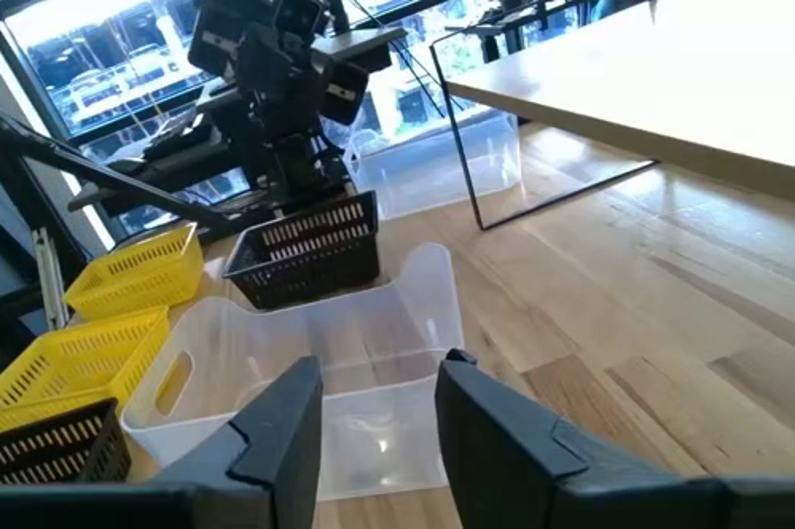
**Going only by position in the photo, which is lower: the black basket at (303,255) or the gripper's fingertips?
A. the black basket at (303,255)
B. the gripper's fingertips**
B

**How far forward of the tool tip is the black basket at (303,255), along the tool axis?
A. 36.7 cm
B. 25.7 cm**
A

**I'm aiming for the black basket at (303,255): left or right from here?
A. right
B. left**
B

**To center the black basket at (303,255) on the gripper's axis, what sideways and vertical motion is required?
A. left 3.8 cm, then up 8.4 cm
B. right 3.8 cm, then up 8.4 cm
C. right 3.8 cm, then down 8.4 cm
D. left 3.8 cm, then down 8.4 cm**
D

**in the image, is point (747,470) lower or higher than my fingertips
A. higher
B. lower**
B

